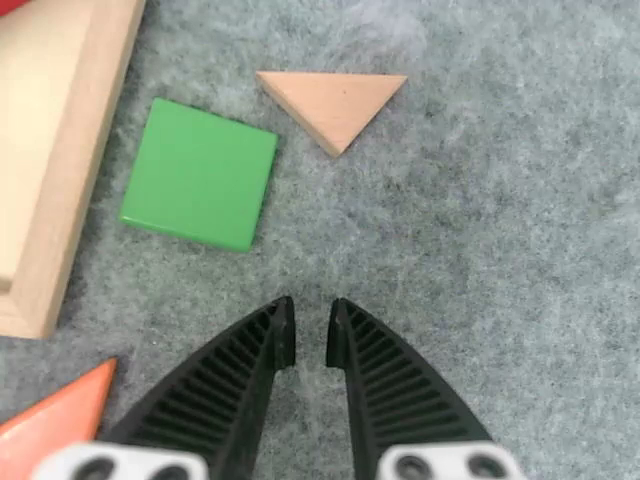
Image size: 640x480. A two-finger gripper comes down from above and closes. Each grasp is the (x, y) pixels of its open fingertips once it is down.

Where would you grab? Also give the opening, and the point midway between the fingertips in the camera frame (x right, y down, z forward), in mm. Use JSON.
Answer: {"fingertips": [[320, 42], [358, 189]], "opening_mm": 46, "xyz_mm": [3, -38, 138]}

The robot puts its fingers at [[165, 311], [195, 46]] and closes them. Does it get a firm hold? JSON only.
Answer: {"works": true}

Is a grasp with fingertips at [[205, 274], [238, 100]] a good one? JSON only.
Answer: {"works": true}

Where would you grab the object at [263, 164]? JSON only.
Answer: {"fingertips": [[161, 271], [232, 92]]}

